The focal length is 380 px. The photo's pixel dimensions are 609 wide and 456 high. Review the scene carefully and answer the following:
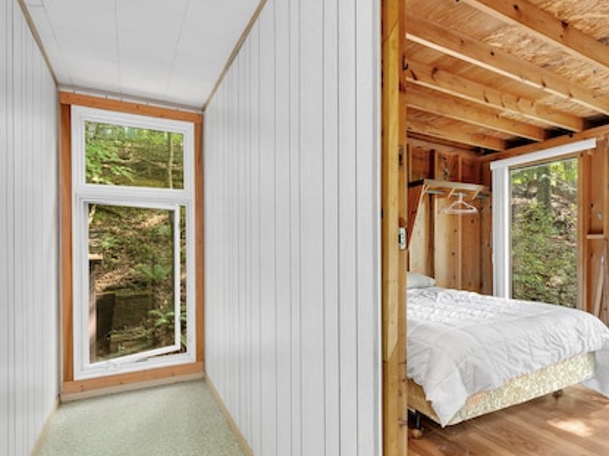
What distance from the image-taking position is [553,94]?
3.11 meters

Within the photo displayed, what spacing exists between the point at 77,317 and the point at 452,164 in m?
4.65

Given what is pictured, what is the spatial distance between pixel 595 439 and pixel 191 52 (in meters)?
3.62

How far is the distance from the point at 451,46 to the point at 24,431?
3324 mm

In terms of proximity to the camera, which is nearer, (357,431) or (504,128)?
(357,431)

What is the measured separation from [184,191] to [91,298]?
121 centimetres

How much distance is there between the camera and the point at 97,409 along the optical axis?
3.03m

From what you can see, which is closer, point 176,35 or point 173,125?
point 176,35

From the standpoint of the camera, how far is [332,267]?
1.33 meters

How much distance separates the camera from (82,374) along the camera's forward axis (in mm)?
3299

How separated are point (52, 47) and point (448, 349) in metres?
3.17

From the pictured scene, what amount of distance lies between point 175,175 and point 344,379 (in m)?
2.98

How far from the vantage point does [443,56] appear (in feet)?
9.42

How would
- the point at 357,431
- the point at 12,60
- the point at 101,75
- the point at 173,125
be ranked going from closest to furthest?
the point at 357,431 → the point at 12,60 → the point at 101,75 → the point at 173,125

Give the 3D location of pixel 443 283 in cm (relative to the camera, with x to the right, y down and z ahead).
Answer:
(192, 77, 494)

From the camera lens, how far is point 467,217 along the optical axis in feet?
17.2

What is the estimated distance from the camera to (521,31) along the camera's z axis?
2401 millimetres

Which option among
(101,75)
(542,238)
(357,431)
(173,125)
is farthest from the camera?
(542,238)

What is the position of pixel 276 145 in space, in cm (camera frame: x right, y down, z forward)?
(-12, -39, 189)

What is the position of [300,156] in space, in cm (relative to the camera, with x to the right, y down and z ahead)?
(-1, -30, 163)

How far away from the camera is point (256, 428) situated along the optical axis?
2.10 meters

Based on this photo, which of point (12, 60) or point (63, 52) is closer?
point (12, 60)

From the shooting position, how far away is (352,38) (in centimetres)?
123
